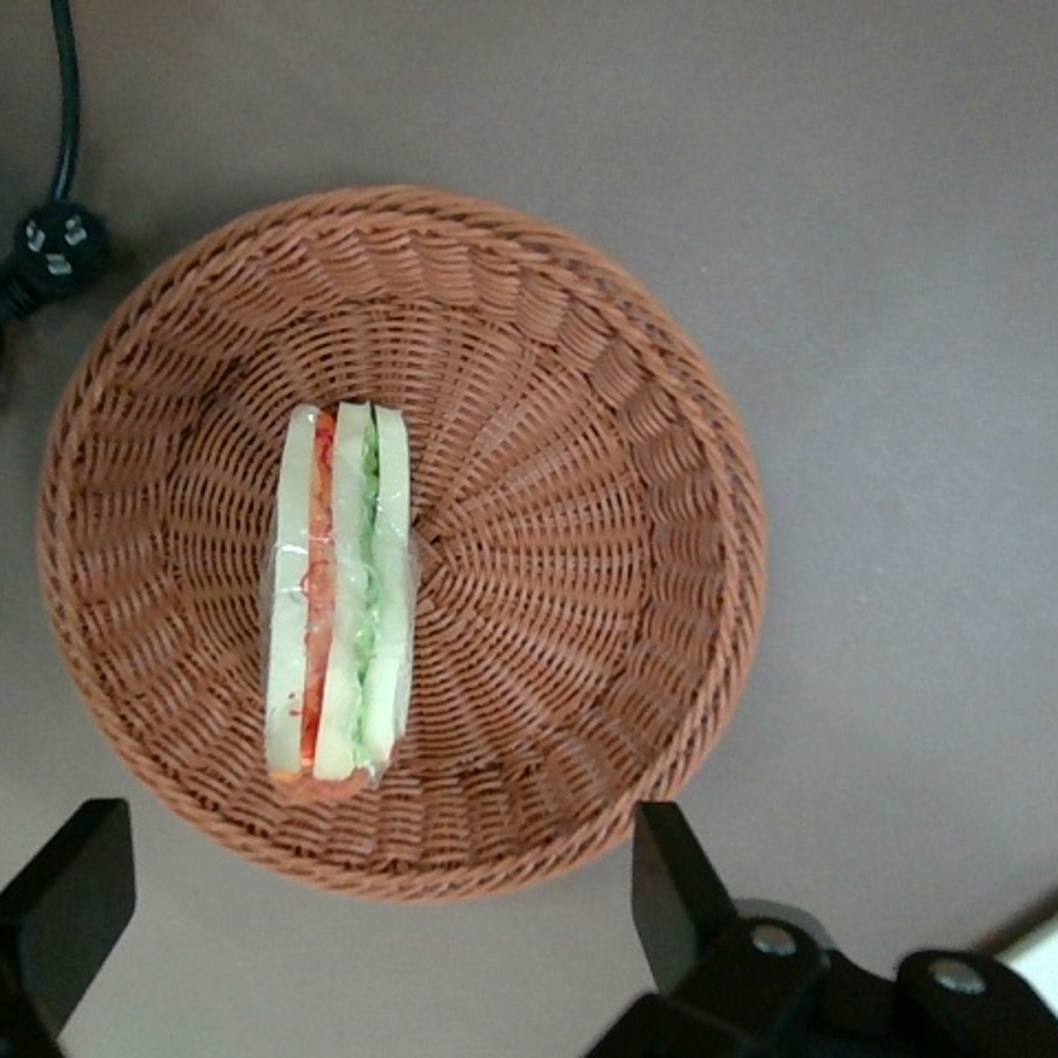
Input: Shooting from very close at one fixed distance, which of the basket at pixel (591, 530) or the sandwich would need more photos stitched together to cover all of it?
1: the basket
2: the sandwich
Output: 1
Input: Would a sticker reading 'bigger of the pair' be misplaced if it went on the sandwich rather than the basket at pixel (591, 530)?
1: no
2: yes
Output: 2
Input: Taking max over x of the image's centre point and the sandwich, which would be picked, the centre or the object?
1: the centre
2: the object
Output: 1
